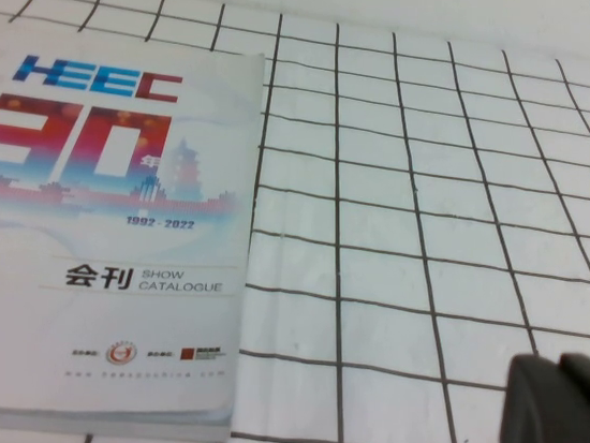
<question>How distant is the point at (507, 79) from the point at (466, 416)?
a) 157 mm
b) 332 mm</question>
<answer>b</answer>
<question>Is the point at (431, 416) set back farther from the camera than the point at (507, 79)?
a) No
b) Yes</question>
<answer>a</answer>
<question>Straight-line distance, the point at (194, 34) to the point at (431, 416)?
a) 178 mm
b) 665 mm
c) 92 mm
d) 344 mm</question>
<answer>d</answer>
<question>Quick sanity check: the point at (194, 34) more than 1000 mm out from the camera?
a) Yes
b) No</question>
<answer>b</answer>
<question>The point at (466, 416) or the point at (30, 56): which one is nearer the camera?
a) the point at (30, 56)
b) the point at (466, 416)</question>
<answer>b</answer>
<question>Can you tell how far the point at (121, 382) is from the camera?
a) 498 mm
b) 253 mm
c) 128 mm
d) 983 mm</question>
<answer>b</answer>
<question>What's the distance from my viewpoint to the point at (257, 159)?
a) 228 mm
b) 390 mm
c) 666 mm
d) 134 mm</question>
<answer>b</answer>
